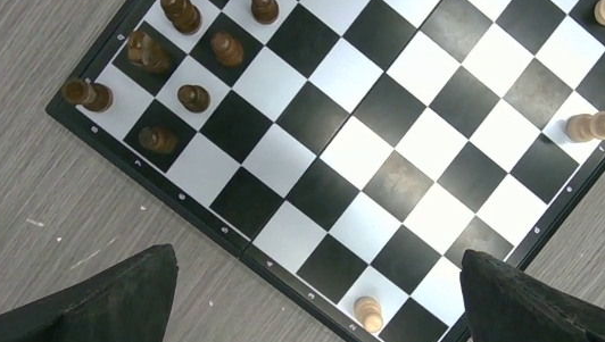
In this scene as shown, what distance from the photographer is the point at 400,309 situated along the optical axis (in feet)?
0.955

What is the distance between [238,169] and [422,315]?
14.1 centimetres

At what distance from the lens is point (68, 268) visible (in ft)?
1.018

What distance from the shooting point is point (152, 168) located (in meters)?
0.293

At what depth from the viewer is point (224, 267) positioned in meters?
0.309

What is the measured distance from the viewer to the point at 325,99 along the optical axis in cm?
29.0

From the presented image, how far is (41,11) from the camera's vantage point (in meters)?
0.308

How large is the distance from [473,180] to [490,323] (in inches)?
7.20

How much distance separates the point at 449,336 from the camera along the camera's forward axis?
0.957ft

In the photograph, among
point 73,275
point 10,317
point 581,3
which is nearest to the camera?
point 10,317

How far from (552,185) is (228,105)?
0.199m

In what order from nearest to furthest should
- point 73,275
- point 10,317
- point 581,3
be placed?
point 10,317
point 581,3
point 73,275

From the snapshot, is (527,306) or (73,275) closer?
(527,306)

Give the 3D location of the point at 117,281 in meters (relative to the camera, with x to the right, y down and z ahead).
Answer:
(-0.042, 0.025, 0.112)

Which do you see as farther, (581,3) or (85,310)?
(581,3)

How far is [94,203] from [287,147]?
0.413ft

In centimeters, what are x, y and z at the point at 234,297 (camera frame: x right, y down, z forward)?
(-4.2, 8.0, 30.9)

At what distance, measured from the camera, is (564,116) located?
289 mm

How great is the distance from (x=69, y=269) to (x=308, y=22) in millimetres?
211

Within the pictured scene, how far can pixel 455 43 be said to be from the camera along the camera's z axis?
0.289 meters

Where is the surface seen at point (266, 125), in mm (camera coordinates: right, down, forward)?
(-21, -26, 291)

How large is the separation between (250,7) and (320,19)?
4.1 cm

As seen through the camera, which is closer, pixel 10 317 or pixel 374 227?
pixel 10 317
